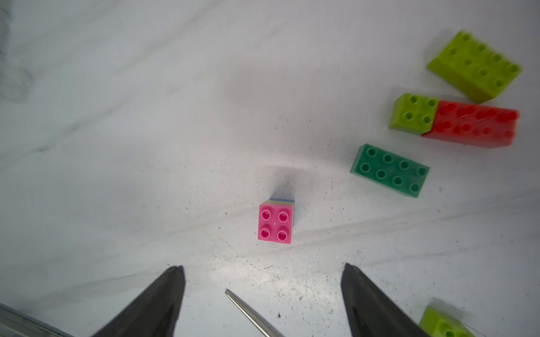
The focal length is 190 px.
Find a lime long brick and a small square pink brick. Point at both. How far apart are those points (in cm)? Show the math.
Lime long brick: at (475, 68), depth ≈ 18.5 cm
Small square pink brick: at (276, 214), depth ≈ 18.3 cm
Gap in the image plane ≈ 23.7 cm
Depth gap = 18.5 - 18.3 = 0.2 cm
Total distance = √(gap in the image plane² + depth gap²) = √(23.7² + 0.2²) = 23.7 cm
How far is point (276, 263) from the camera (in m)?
0.235
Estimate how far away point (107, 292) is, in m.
0.289
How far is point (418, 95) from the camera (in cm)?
19.4
